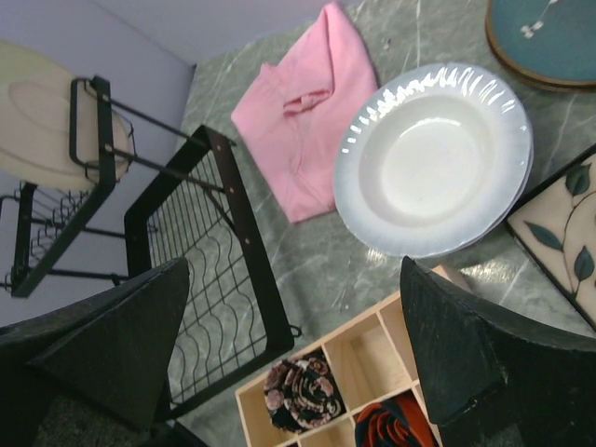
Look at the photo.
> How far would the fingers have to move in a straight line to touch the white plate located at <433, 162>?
30.1 cm.
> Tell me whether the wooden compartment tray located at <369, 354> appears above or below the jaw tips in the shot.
Below.
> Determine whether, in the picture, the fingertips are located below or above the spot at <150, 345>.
Above.
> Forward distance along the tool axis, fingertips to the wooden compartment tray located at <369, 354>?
6.9 cm.
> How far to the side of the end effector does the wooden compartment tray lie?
Right by 7.8 cm.
